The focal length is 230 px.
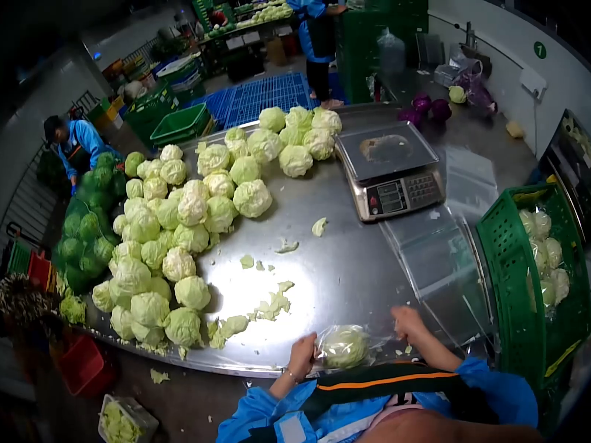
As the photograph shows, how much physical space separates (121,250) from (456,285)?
1151 mm

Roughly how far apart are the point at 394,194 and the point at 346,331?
460 mm

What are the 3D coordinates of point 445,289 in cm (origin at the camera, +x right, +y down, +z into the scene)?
(48.3, 21.9, 59.0)

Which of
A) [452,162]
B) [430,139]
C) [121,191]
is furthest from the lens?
[121,191]

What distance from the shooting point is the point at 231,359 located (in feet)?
1.971

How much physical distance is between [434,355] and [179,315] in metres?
0.687

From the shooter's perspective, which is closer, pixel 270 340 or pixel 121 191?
pixel 270 340

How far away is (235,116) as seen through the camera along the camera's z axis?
278.6 centimetres

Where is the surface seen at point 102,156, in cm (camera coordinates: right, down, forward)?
(-127.1, -42.3, 105.5)

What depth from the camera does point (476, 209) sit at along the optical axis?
0.675 m

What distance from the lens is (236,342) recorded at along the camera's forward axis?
630mm

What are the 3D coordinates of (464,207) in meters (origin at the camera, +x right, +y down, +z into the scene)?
(0.644, -0.045, 0.689)

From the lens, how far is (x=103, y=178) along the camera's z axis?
975mm

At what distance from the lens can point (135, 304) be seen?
1.771 feet

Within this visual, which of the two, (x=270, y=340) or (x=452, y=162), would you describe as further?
(x=452, y=162)

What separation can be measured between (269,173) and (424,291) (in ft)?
2.630

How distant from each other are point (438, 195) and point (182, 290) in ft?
3.053

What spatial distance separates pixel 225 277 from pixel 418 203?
721 millimetres

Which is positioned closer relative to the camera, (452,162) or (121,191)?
(452,162)

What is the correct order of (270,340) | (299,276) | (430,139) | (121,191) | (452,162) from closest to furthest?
(270,340), (299,276), (452,162), (430,139), (121,191)

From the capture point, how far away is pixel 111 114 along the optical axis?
15.870 feet

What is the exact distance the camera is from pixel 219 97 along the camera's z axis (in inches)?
126.65

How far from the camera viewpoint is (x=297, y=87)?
2.927 meters
